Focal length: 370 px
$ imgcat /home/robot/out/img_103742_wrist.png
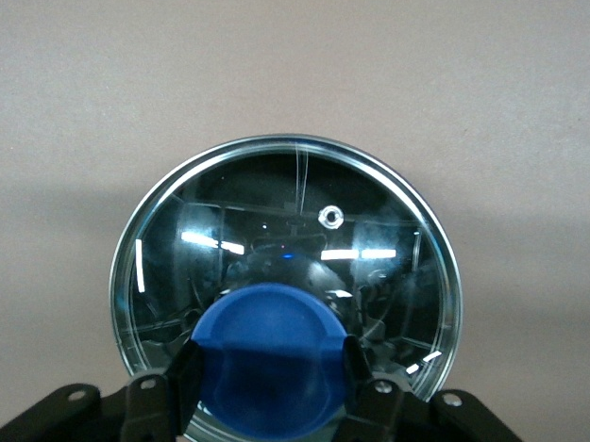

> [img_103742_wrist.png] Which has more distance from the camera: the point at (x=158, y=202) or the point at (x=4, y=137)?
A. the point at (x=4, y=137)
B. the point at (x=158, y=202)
A
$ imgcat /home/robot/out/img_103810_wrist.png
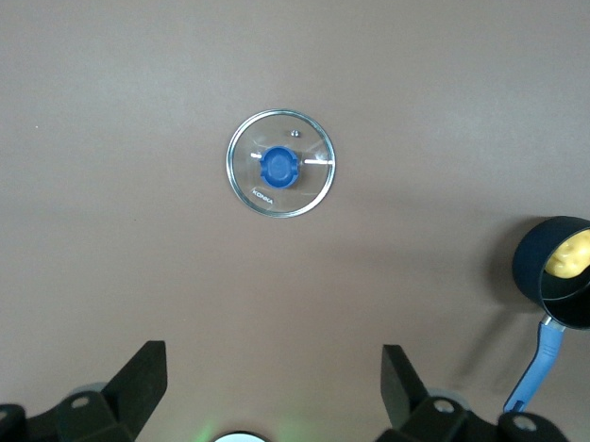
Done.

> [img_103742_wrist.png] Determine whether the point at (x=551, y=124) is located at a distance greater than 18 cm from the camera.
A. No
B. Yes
B
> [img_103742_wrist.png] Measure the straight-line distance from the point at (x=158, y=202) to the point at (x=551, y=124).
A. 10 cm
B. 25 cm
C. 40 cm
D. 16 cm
B
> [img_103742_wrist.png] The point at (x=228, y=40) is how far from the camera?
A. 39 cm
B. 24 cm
B
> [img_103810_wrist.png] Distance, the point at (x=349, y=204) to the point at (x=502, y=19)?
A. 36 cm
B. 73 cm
A
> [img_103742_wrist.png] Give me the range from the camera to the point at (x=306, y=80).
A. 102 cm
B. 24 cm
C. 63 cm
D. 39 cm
B
